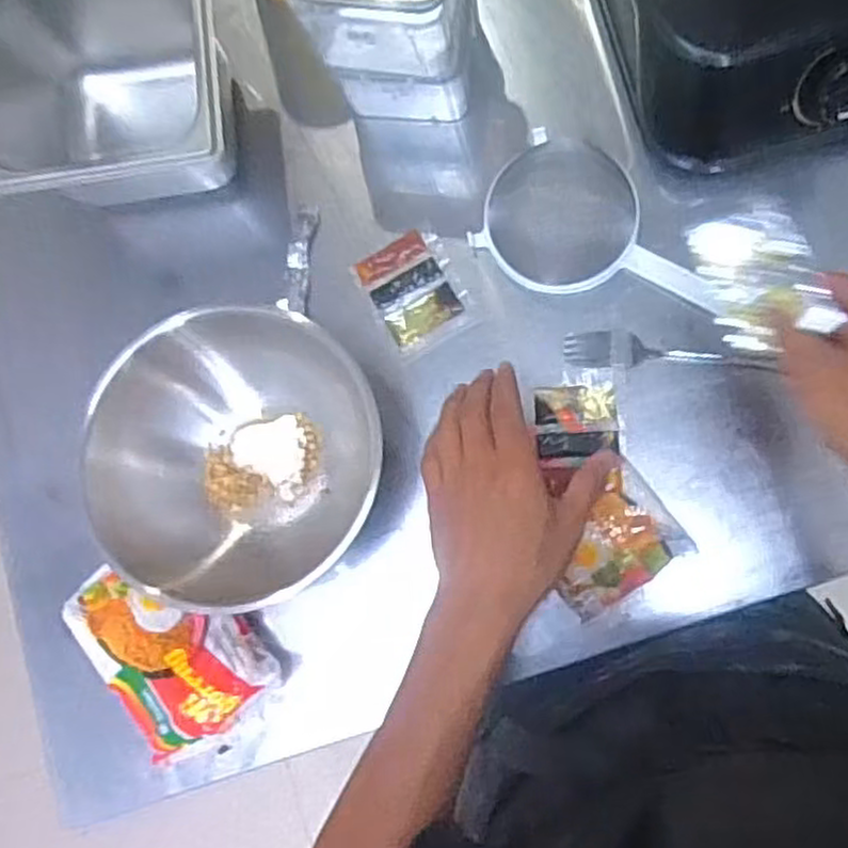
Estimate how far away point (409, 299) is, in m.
0.574
